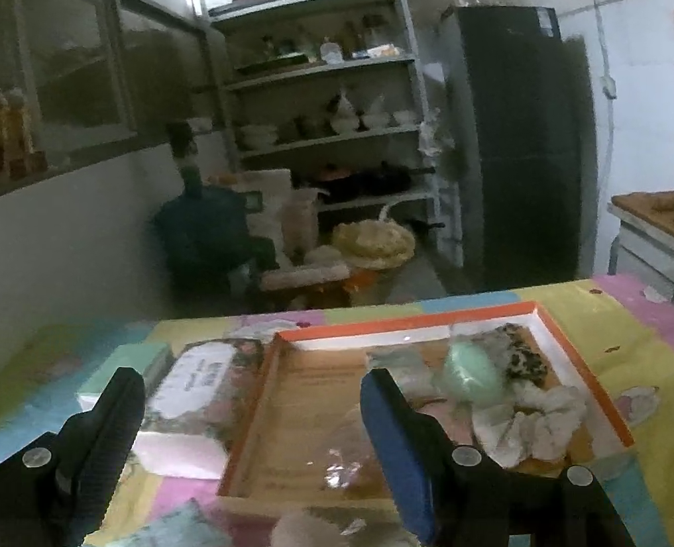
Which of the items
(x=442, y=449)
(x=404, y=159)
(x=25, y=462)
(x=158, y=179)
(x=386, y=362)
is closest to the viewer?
(x=25, y=462)

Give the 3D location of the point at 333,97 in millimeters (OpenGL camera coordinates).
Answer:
(7, 931, -2043)

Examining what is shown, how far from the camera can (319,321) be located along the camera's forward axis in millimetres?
512

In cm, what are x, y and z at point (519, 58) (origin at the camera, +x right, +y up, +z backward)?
(87.8, 94.8, -154.9)

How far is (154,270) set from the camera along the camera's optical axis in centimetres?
103.8

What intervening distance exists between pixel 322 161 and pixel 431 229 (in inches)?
26.92

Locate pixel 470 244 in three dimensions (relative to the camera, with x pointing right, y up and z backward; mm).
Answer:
(727, 151, -2135)

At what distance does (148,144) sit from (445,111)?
160.9 centimetres

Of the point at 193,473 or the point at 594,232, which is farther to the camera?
the point at 594,232

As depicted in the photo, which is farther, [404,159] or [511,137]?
[404,159]

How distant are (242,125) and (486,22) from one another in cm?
133.7

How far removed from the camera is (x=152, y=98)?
4.320ft

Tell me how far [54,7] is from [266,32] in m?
1.432

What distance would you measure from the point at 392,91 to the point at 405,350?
1974 mm

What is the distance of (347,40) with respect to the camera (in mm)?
1987

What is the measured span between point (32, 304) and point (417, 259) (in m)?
1.154

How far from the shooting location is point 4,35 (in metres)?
0.544

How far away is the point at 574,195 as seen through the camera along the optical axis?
185.2 centimetres

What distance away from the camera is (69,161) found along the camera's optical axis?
70.9cm

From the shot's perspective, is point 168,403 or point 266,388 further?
point 266,388

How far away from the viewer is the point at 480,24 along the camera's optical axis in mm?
1491

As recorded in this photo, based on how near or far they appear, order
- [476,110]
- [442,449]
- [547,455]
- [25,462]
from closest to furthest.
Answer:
[25,462], [442,449], [547,455], [476,110]

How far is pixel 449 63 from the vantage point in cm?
183.7
